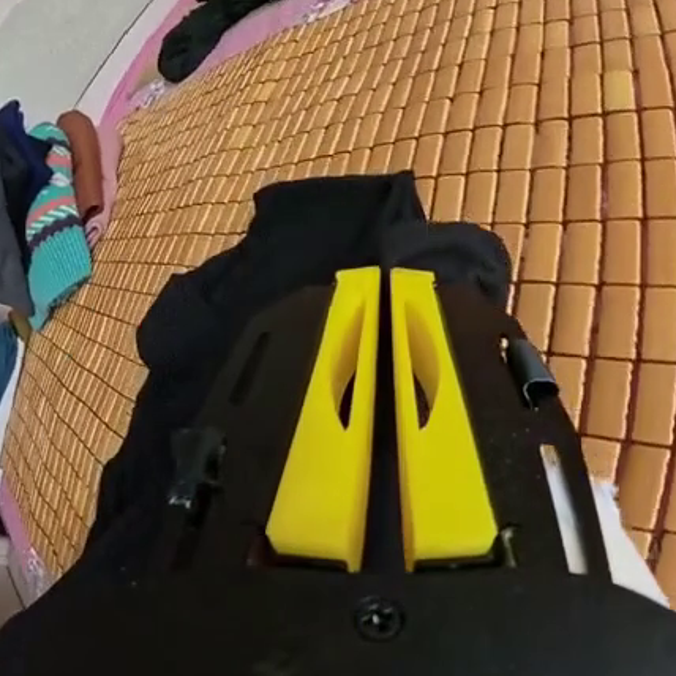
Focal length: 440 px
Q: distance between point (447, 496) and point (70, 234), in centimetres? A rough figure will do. About 67cm apart.
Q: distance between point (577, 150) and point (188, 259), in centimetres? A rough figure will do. About 35cm apart.
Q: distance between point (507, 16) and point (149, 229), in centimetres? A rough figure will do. About 45cm apart.
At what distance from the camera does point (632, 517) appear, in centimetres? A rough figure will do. About 15cm.
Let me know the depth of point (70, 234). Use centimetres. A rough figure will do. Its depth is about 57cm.
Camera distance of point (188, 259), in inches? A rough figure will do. Around 16in.
